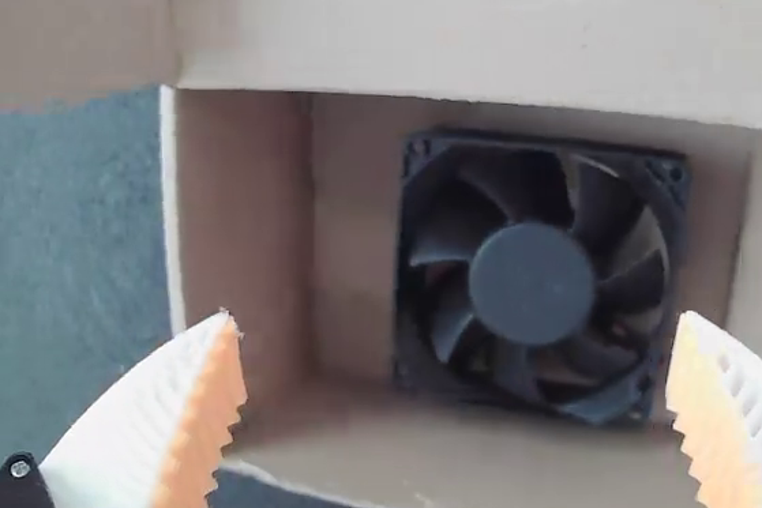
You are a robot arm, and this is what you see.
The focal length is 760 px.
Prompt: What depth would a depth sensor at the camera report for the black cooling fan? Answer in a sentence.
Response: The picture puts the black cooling fan at a depth of 9.4 inches.

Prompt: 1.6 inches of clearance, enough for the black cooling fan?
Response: No.

